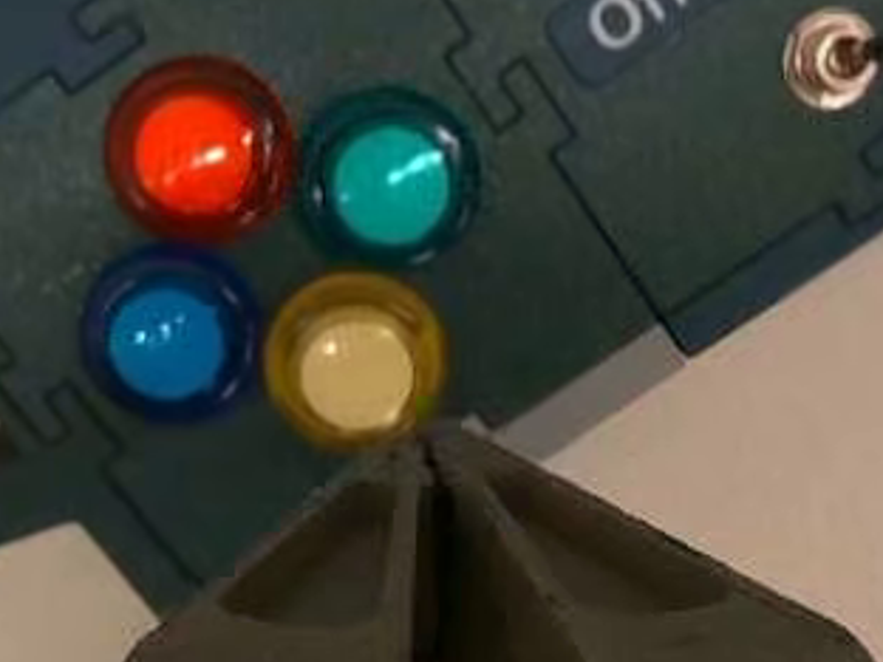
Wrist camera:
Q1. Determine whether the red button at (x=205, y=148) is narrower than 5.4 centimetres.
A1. yep

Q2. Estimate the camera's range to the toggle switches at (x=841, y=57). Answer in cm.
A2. 21 centimetres, roughly.

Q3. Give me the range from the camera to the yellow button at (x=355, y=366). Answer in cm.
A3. It's about 21 centimetres away.

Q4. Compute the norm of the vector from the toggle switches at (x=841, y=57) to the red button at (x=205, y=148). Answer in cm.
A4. About 11 centimetres, straight-line.

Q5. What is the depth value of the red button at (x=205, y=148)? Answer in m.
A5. Roughly 0.20 metres.

